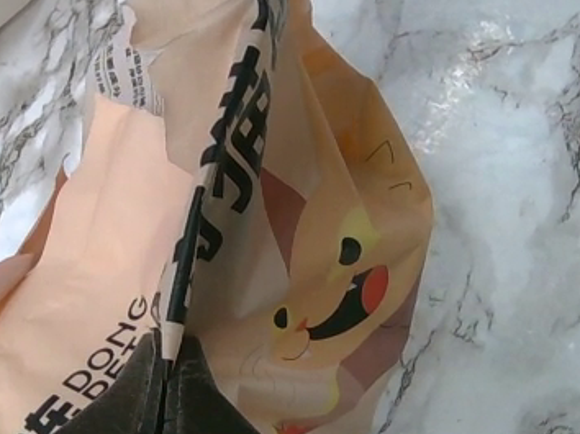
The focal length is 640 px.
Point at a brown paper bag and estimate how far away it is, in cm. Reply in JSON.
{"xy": [244, 208], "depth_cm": 14.1}
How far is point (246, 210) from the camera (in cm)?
14.2
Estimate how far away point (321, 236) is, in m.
0.163
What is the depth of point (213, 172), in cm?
12.6
